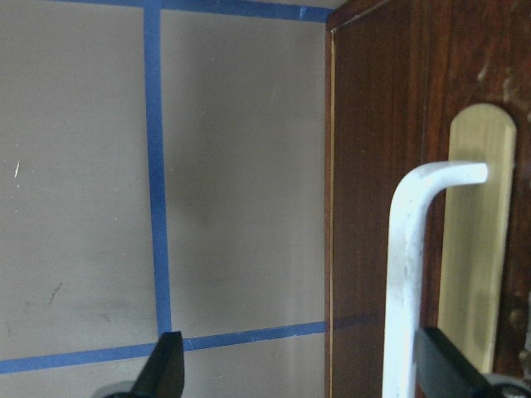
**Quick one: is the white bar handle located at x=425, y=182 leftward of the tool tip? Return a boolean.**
False

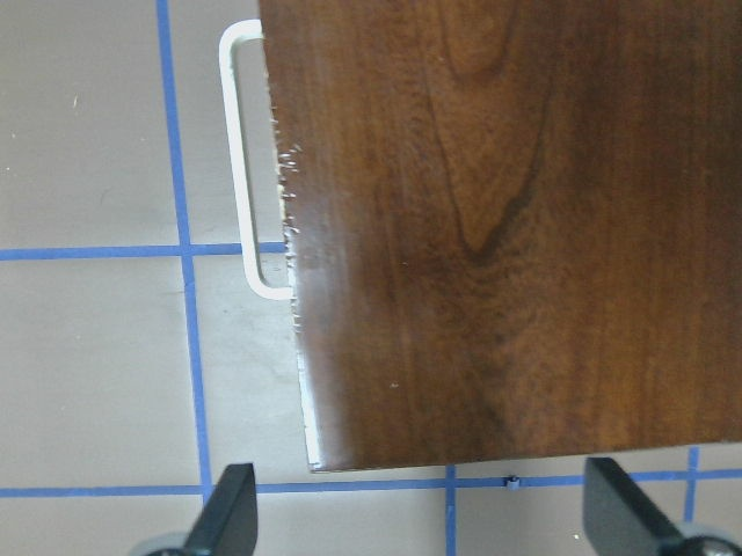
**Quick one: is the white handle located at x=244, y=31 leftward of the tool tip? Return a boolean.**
True

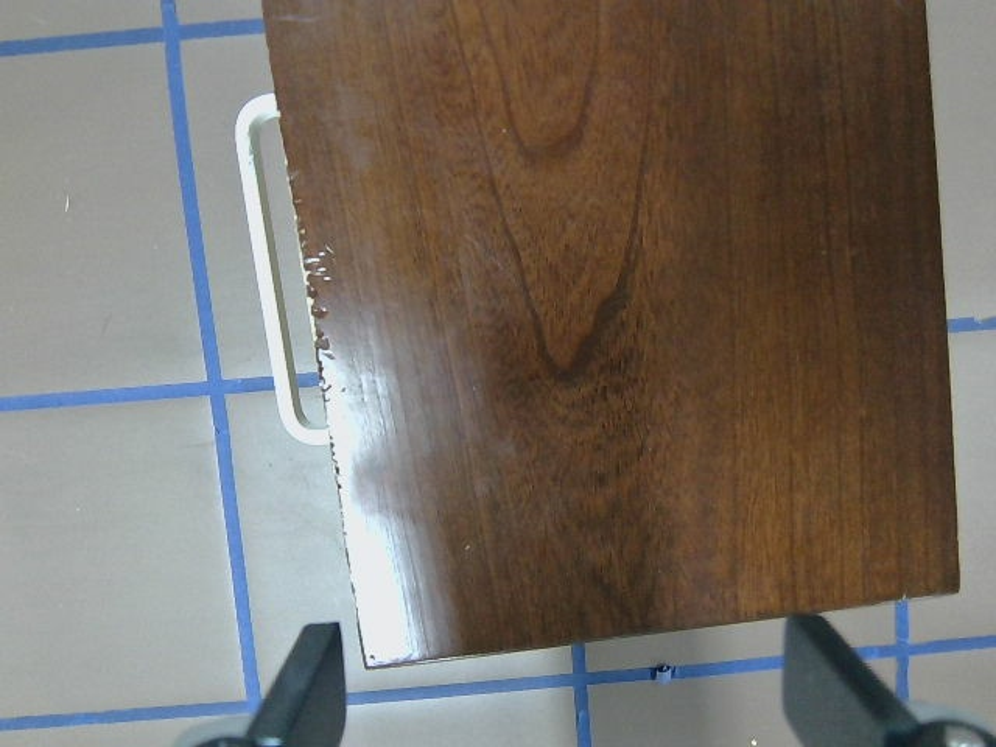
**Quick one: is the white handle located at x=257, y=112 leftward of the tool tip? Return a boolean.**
True

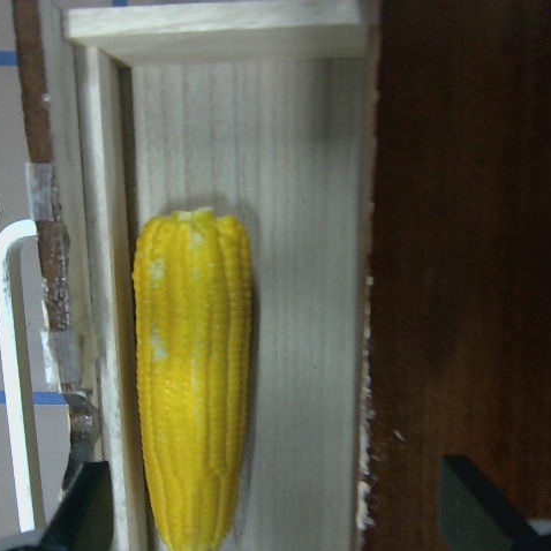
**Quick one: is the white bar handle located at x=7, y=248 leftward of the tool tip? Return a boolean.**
True

